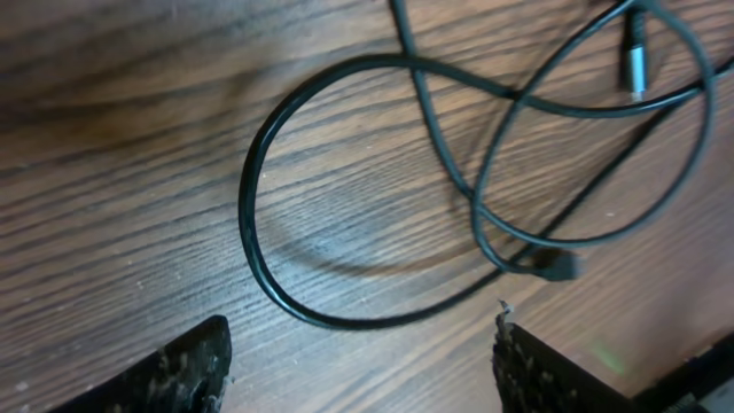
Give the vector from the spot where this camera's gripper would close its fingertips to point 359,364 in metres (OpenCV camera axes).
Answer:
(-0.004, 0.047, 0.094)

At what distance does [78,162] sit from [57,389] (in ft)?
0.292

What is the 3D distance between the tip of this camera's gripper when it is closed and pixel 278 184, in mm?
68

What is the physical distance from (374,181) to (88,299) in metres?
0.111

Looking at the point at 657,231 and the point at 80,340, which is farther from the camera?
the point at 657,231

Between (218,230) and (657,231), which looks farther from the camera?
(657,231)

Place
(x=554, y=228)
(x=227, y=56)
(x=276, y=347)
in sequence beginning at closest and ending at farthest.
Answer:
(x=227, y=56), (x=276, y=347), (x=554, y=228)

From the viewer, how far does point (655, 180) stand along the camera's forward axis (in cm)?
22.3

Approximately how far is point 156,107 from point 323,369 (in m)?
0.137

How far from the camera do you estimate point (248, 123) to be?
126 millimetres

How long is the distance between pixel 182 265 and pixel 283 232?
3.8 centimetres

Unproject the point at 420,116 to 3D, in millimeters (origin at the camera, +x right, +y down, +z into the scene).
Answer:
(20, -36, 149)

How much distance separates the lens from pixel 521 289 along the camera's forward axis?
0.215 metres

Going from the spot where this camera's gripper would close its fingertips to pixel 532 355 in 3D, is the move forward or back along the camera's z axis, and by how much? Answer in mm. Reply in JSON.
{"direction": "back", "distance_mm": 20}

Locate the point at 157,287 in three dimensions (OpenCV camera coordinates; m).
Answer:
(-0.078, 0.030, 0.136)

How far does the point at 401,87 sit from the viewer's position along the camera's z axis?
141 mm

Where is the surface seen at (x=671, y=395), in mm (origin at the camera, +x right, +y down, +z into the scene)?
(272, 170, 332)

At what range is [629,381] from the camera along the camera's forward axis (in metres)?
0.320

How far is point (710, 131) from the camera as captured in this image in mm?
219

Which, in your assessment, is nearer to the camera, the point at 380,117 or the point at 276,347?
the point at 380,117

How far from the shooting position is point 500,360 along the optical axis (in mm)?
92

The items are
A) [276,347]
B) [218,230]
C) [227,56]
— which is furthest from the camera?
[276,347]

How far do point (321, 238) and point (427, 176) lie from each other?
0.052 m

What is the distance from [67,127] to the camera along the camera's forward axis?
0.108 metres

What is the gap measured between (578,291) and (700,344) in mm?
221

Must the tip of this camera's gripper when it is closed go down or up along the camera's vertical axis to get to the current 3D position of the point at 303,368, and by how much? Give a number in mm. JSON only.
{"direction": "down", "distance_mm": 44}

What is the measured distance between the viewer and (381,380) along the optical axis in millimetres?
201
